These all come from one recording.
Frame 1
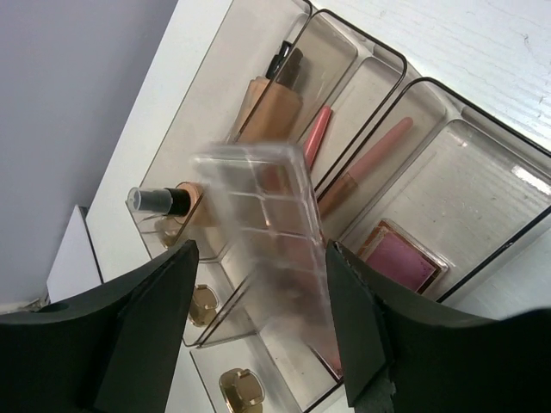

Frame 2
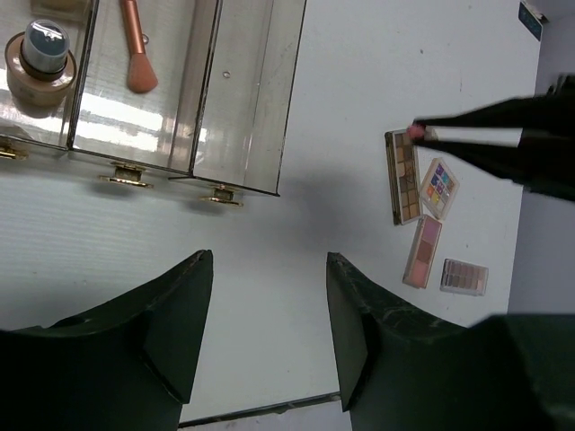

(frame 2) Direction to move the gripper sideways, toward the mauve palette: right.
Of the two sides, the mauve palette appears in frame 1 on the right.
